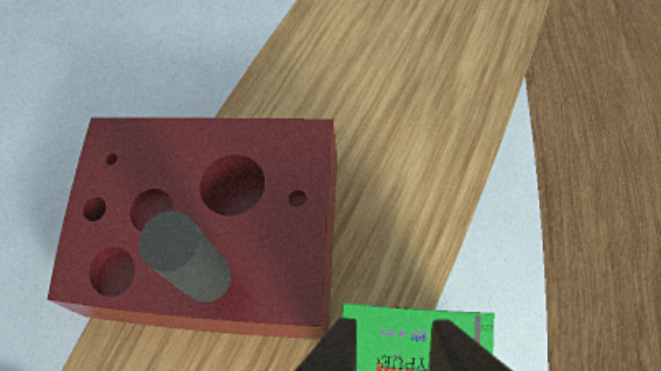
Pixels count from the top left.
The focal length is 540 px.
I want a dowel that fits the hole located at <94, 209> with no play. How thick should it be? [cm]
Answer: 1.7
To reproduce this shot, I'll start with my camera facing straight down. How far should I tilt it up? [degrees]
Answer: 25
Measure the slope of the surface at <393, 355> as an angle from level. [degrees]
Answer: 0
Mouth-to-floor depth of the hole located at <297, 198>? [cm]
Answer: 0.7
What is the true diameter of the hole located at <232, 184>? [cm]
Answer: 4.1
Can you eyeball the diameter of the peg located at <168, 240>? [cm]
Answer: 3.0
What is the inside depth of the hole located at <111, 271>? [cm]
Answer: 1.2
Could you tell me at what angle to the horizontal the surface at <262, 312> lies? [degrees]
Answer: 0
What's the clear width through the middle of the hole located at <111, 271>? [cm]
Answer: 3.1
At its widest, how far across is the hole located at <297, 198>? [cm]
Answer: 1.1
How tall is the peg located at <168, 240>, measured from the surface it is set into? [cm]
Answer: 6.5
